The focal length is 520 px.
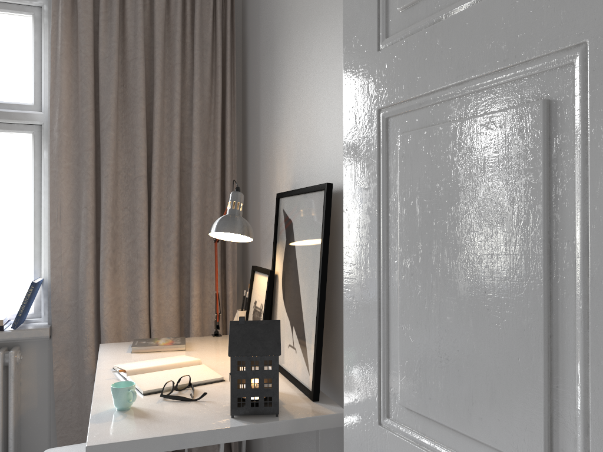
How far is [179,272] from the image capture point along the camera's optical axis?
247cm

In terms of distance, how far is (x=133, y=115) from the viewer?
7.87 ft

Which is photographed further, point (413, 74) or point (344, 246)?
point (344, 246)

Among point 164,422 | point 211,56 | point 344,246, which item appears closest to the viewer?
point 344,246

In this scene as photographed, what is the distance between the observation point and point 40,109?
247 cm

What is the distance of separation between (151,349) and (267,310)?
0.53 m

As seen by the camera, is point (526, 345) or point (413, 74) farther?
point (413, 74)

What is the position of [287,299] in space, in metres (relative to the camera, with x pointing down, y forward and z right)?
(0.25, 1.75, -0.05)

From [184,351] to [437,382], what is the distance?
1392mm

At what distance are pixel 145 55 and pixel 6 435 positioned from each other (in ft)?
5.98

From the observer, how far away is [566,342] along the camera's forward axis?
67cm

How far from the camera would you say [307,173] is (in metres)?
1.78

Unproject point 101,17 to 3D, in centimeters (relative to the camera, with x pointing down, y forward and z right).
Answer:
(-93, 235, -90)

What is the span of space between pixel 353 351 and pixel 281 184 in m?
1.09

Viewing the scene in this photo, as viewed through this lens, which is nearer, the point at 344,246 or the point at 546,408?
the point at 546,408

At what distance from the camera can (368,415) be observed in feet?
3.38

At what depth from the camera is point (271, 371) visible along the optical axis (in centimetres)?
134

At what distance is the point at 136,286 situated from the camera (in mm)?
2380

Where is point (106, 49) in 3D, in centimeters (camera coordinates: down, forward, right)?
(-79, 236, -88)

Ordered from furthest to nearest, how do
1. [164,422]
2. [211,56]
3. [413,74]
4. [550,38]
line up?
[211,56] > [164,422] > [413,74] > [550,38]

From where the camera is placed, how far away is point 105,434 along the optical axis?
1.23 m

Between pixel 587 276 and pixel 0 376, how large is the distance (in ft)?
7.63

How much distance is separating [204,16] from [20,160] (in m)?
1.11
